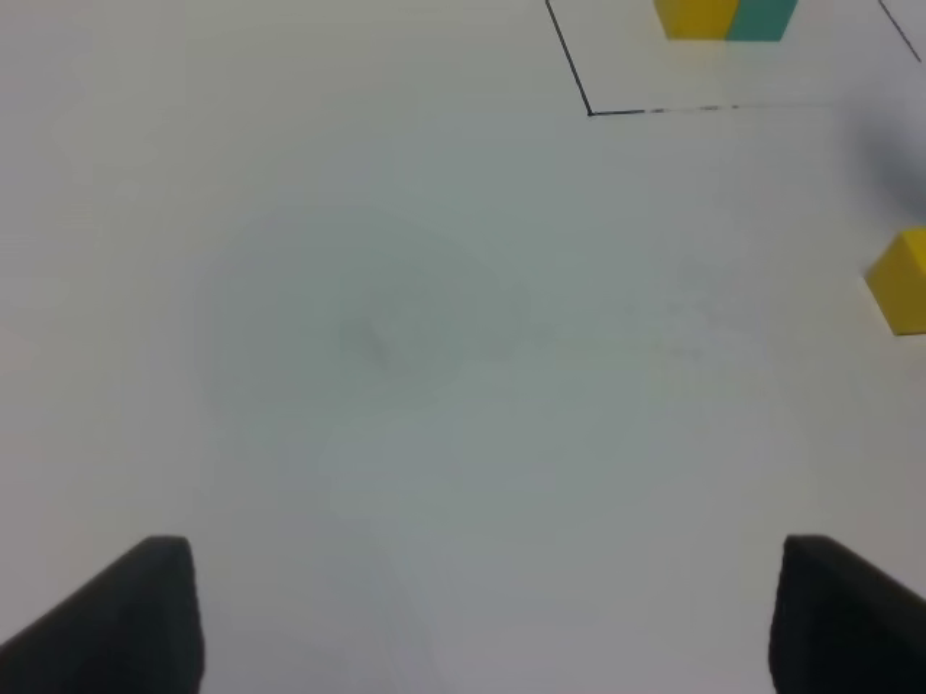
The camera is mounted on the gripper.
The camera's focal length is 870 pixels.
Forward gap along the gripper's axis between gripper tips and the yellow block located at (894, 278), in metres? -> 0.313
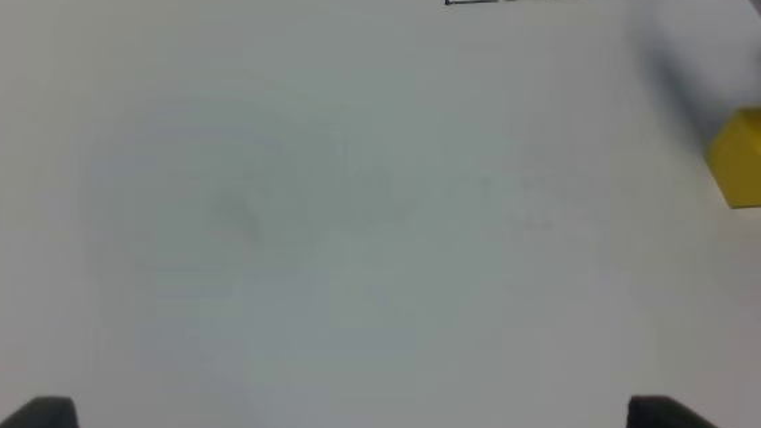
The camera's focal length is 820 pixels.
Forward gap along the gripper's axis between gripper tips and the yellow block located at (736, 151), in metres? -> 0.310
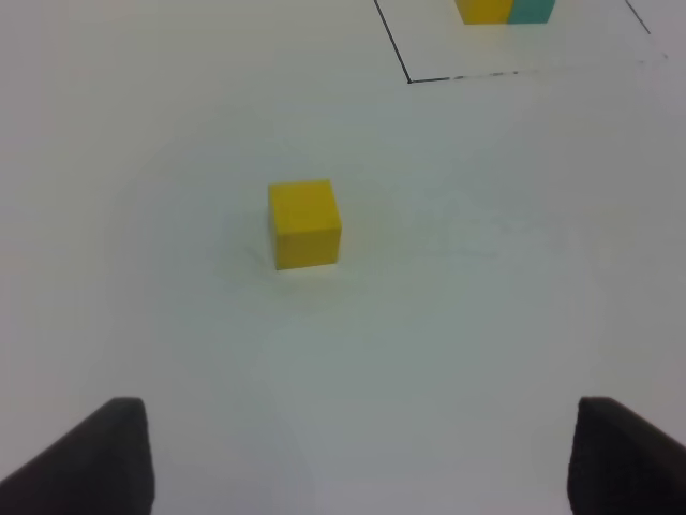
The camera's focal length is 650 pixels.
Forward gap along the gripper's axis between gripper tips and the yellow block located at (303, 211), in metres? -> 0.262
